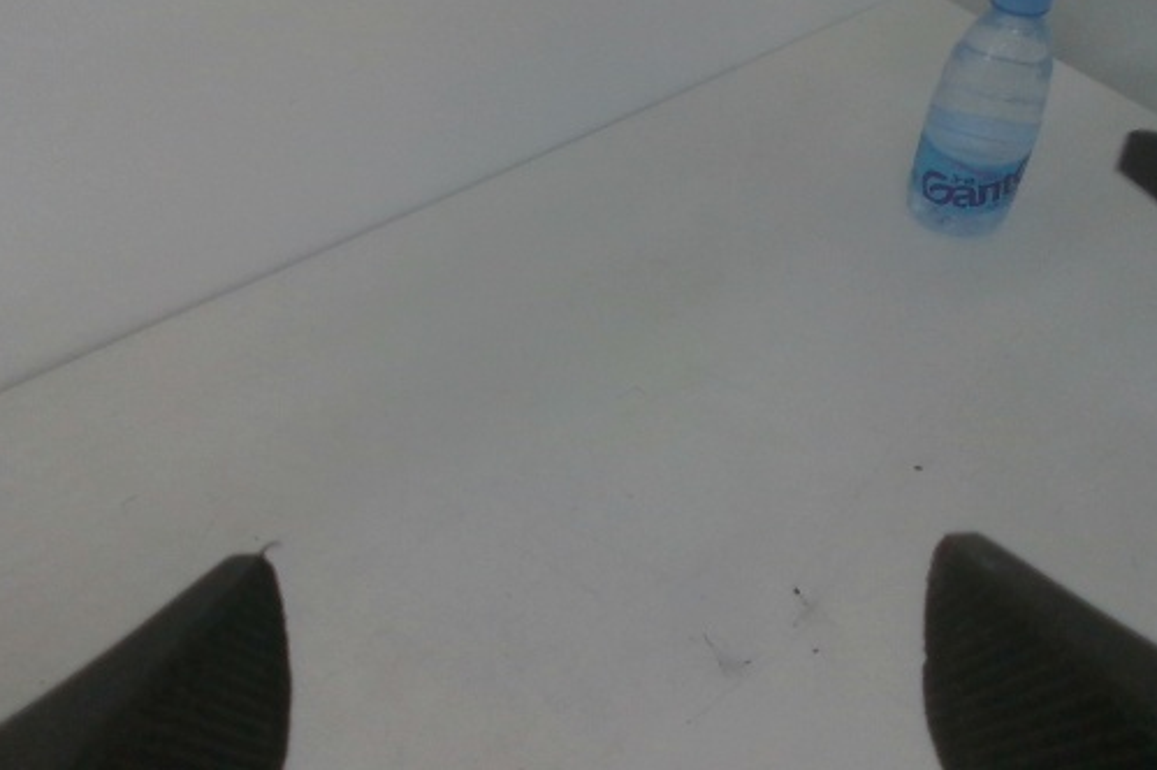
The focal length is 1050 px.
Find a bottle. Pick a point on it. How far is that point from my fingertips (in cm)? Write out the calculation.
Where the fingertips would meet: at (606, 626), depth ≈ 11.9 cm
Bottle: at (979, 133), depth ≈ 60.2 cm
Forward = object depth − fingertip depth = 60.2 − 11.9 = 48.3 cm
Right of the fingertips ≈ 22.9 cm
Down from the fingertips ≈ -15.6 cm
Distance = √(forward² + right² + down²) = √(48.3² + 22.9² + (-15.6)²) = 55.7 cm
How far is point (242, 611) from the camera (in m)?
0.105
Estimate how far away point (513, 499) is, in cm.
55.0
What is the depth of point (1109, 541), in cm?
51.7
